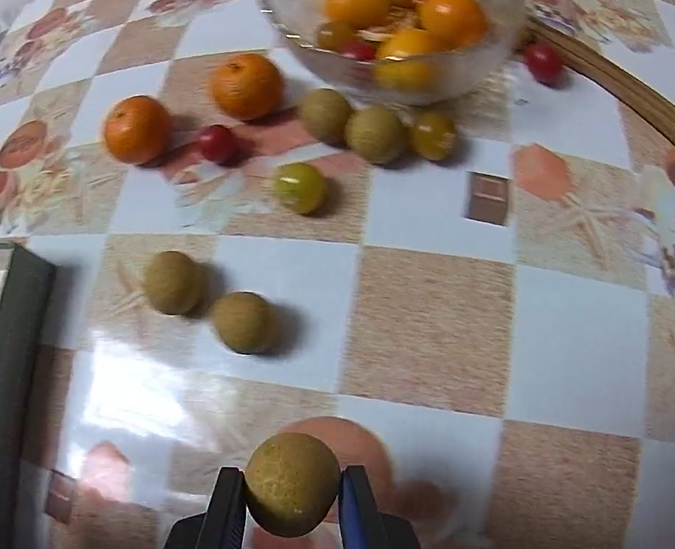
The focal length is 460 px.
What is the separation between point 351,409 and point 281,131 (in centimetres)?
14.2

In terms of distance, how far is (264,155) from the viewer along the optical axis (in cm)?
22.2

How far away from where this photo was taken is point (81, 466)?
0.584 feet

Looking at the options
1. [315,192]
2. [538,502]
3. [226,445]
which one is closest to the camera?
[538,502]

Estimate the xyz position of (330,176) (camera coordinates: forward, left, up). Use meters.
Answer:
(0.212, 0.003, 0.046)

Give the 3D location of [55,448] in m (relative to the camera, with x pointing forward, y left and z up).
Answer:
(0.183, 0.141, -0.082)

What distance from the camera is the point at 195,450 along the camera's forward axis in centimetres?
17.5

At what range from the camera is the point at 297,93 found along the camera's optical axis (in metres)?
0.235

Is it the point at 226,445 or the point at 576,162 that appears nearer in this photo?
the point at 226,445

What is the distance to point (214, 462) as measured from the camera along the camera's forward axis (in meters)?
0.172

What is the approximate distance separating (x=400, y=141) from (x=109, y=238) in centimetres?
15.4

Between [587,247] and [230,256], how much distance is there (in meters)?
0.162

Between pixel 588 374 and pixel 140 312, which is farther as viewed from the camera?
pixel 140 312

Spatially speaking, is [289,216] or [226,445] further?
[289,216]

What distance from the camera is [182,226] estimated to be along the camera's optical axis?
0.215 metres

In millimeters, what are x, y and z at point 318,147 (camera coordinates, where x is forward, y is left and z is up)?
(219, 8, 63)

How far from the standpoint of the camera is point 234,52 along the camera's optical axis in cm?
25.6

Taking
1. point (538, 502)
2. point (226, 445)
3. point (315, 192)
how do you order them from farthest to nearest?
point (315, 192) > point (226, 445) > point (538, 502)

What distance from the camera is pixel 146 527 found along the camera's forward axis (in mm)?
164

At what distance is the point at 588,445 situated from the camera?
154mm

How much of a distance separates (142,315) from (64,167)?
13.0 cm

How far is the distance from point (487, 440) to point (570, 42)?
8.90 inches

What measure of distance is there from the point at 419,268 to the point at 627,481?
127mm
